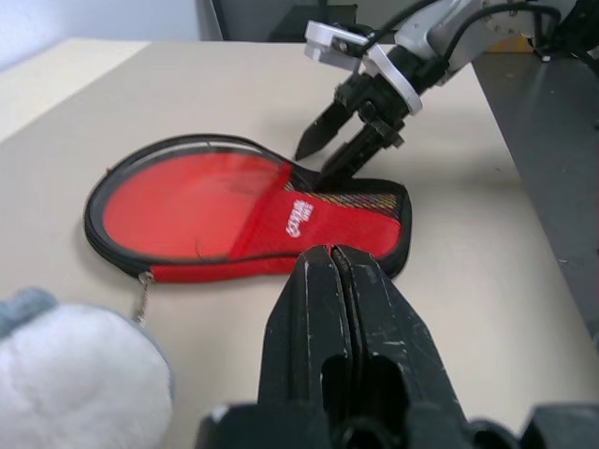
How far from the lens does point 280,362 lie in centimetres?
6.2

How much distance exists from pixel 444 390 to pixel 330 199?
0.263m

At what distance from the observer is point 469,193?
0.341 m

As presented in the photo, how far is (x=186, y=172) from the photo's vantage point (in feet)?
1.169

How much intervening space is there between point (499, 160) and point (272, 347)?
1.250 ft

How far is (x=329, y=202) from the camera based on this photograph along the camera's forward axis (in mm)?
313

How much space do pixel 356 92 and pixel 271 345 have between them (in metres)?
0.271

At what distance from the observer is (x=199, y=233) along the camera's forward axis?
0.962 ft

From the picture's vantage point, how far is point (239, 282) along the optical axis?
0.923 feet

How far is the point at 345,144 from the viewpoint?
0.322 metres

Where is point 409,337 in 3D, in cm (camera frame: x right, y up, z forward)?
(1.9, -1.9, 6.4)

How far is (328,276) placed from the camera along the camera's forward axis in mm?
75

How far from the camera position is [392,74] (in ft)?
0.916

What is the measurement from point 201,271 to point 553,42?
0.305 meters

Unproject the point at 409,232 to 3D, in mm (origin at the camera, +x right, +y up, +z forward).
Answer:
(84, -5, 284)

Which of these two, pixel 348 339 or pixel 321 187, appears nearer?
pixel 348 339

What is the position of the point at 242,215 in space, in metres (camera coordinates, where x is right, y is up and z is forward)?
(-0.048, 0.009, 0.310)

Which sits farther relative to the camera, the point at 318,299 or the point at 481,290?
the point at 481,290

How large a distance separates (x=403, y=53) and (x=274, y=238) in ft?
0.571
